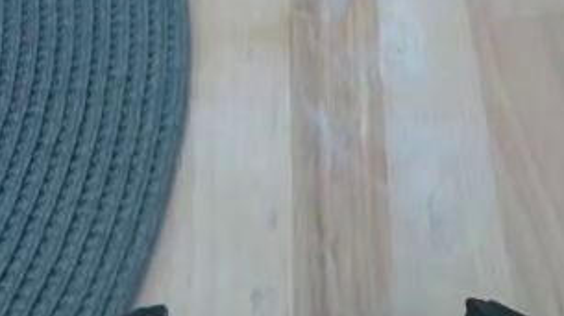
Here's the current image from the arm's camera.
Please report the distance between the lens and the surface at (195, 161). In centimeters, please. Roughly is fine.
15 cm.
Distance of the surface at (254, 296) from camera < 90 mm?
No.
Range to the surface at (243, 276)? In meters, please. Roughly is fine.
0.13 m.
